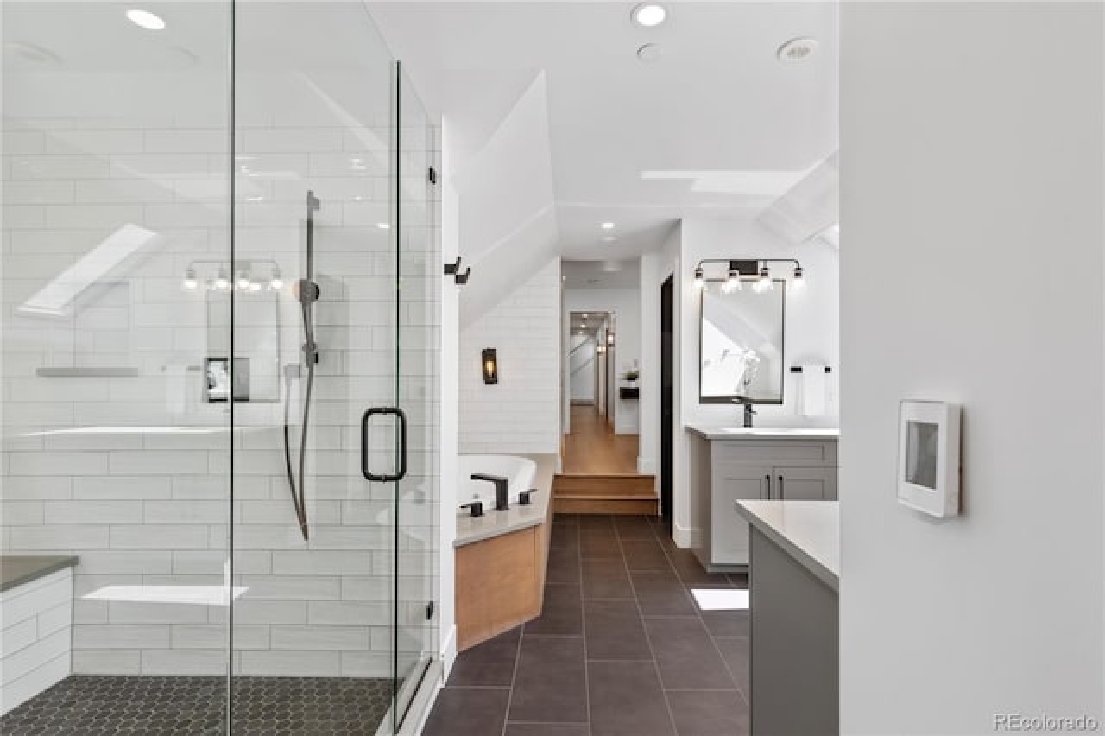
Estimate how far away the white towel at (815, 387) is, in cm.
411.7
